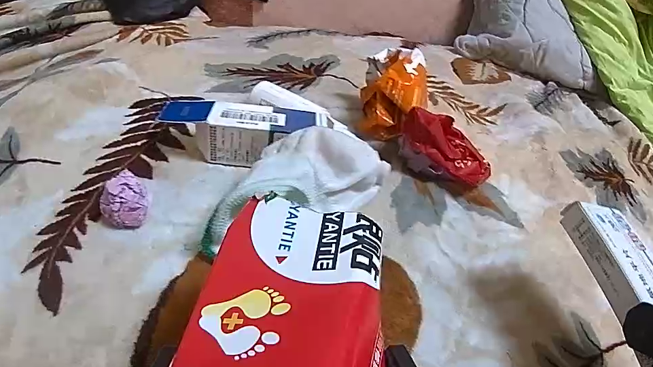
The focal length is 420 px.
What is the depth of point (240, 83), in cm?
37.3
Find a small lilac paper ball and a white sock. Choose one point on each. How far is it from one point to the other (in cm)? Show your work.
Small lilac paper ball: pixel (125, 200), depth ~ 20.2 cm
White sock: pixel (321, 171), depth ~ 20.8 cm
Offset in the image plane ~ 10.1 cm
Depth offset = 20.8 - 20.2 = 0.6 cm
Total distance = sqrt(offset in the image plane**2 + depth offset**2) = sqrt(10.1**2 + 0.6**2) = 10.1 cm
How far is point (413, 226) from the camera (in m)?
0.243
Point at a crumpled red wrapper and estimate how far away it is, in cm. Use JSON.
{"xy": [443, 147], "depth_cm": 27.0}
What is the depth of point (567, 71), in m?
0.540
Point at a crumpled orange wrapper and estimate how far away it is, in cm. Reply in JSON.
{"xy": [392, 96], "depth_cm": 29.2}
